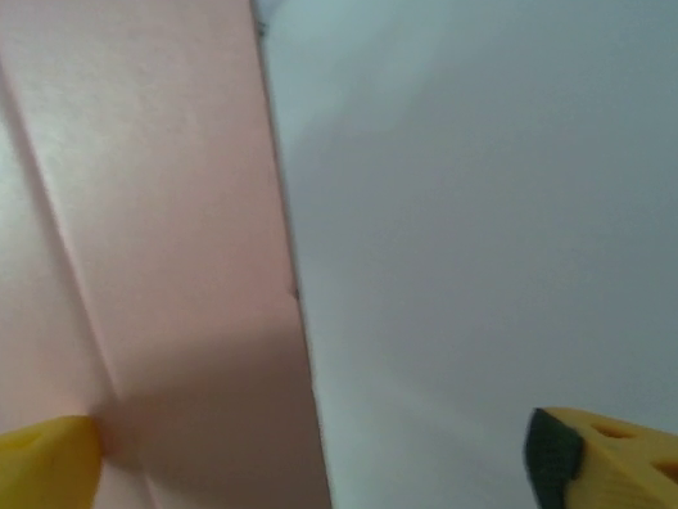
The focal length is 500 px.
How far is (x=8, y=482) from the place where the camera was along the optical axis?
0.216 feet

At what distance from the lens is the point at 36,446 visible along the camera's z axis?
0.07 m

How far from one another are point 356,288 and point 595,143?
5.61 inches

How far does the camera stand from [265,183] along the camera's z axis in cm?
7.5

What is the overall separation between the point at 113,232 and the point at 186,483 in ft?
0.17

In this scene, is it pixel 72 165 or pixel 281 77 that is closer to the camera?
pixel 72 165

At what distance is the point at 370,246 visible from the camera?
279mm

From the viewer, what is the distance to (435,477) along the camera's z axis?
7.20 inches

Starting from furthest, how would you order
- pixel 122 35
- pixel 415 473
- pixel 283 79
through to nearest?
pixel 283 79, pixel 415 473, pixel 122 35

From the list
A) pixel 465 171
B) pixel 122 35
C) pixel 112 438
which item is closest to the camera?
pixel 122 35

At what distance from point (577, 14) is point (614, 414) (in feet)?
0.50

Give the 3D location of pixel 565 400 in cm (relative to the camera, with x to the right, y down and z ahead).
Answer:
(6.6, 4.3, 15.0)

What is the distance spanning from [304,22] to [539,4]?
42.0 centimetres

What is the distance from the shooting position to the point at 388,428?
0.704ft

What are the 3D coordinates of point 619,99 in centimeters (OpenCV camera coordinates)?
(9.3, -5.1, 16.9)

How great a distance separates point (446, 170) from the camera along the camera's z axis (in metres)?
0.24

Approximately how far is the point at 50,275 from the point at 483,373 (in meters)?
0.15

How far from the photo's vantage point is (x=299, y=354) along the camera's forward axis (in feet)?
0.28

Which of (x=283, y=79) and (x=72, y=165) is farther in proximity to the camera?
(x=283, y=79)

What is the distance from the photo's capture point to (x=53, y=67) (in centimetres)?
6.7

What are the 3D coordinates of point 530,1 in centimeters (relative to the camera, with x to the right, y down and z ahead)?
(8.6, -11.4, 22.7)

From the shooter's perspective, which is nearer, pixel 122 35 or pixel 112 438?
pixel 122 35

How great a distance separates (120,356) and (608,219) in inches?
5.67
